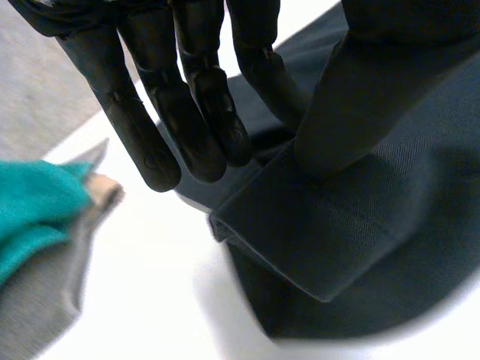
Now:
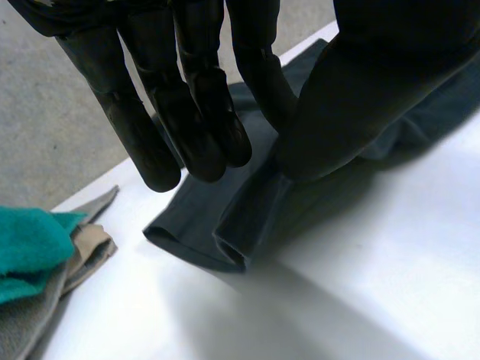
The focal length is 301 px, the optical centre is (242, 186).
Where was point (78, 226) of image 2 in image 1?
[85, 176]
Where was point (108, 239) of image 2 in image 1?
[117, 186]
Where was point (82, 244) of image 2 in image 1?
[92, 192]
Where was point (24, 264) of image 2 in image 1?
[50, 213]
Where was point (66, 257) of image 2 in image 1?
[83, 205]
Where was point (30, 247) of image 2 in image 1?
[50, 197]
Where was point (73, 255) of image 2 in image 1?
[88, 203]
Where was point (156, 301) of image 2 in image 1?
[180, 235]
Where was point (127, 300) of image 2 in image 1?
[151, 238]
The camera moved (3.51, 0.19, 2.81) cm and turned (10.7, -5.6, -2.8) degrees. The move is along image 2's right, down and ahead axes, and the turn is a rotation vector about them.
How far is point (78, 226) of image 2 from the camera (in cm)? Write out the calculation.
Match in image 1: (85, 176)
Lens distortion: small
Without the rotation = (85, 176) rotated by (-10.7, 5.6, 2.8) degrees = (119, 225)
Shift in x = 119 - 78 = 41 px
Pixels from centre = 119 - 242 = -123 px
Depth = (focal length * move right - pixels from centre * move ahead) / shift = (301 * 3.51 - (-123) * 2.81) / 41 = (1056.51 - (-345.63)) / 41 = 1402.14 / 41 = 34.2 cm
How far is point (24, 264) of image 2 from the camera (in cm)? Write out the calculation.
Match in image 1: (50, 213)
Lens distortion: small
Without the rotation = (50, 213) rotated by (-10.7, 5.6, 2.8) degrees = (82, 259)
Shift in x = 82 - 24 = 58 px
Pixels from centre = 82 - 242 = -160 px
Depth = (focal length * move right - pixels from centre * move ahead) / shift = (301 * 3.51 - (-160) * 2.81) / 58 = (1056.51 - (-449.6)) / 58 = 1506.11 / 58 = 26.0 cm
